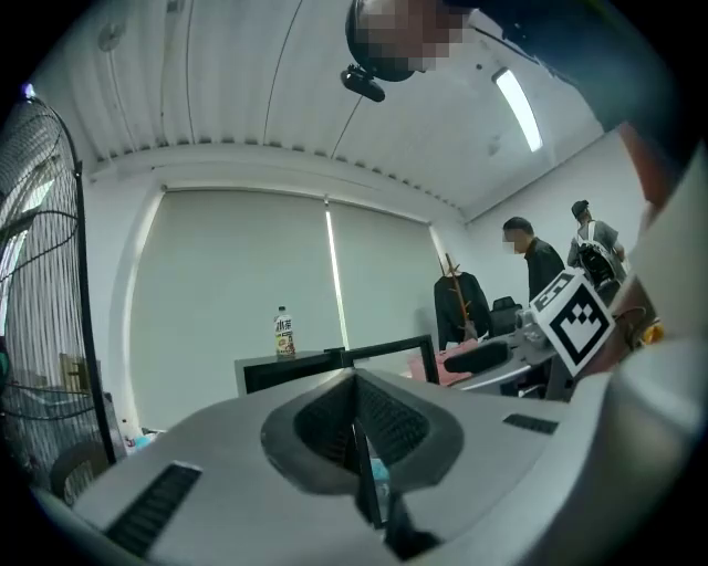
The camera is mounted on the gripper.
<question>Give the depth of point column 389, row 341 relative to the camera.
a: 86 cm
b: 184 cm</question>
<answer>b</answer>
<question>Depth to point column 291, row 212, please.
a: 175 cm
b: 103 cm</question>
<answer>a</answer>
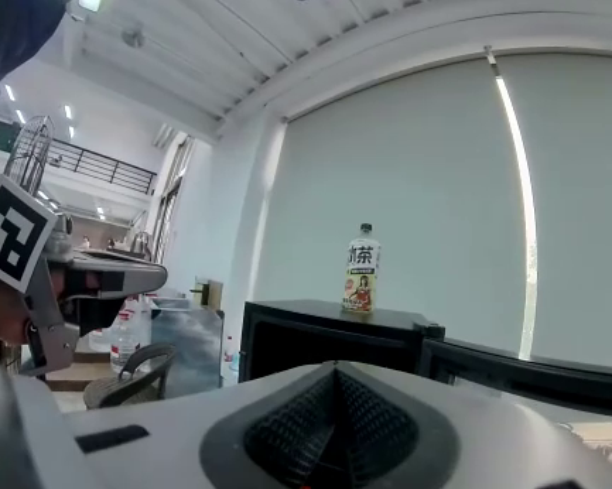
<question>Give the depth of point column 404, row 91 relative to the camera.
a: 212 cm
b: 134 cm</question>
<answer>b</answer>
<question>Depth to point column 423, row 308, please.
a: 32 cm
b: 171 cm
c: 56 cm
d: 98 cm</question>
<answer>d</answer>
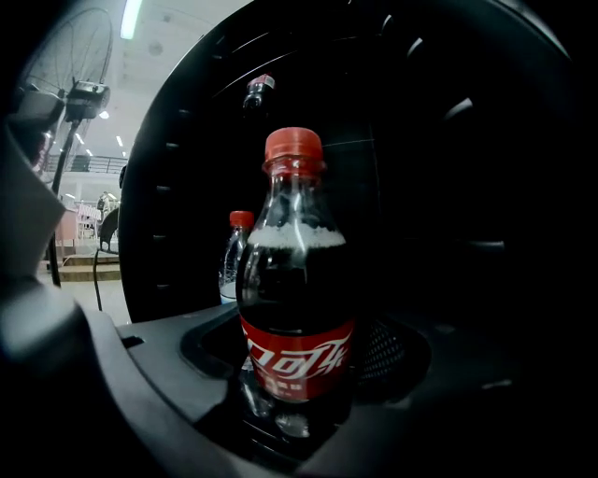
<question>Give the depth of point column 361, row 175 relative to the camera.
a: 274 cm
b: 30 cm
c: 131 cm
d: 62 cm</question>
<answer>b</answer>
<question>Depth to point column 281, row 220, please.
a: 13 cm
b: 7 cm</question>
<answer>b</answer>
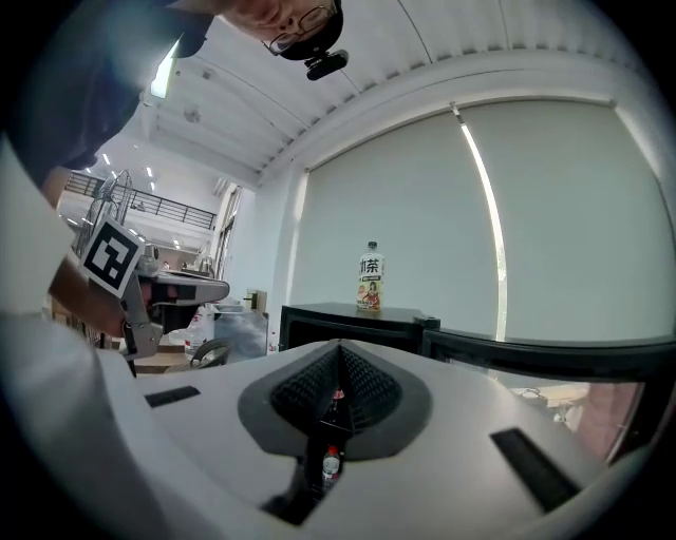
<question>Give the depth of point column 480, row 286 relative to the camera.
a: 80 cm
b: 39 cm</question>
<answer>a</answer>
<question>Depth to point column 353, row 187, please.
a: 109 cm
b: 156 cm</question>
<answer>b</answer>
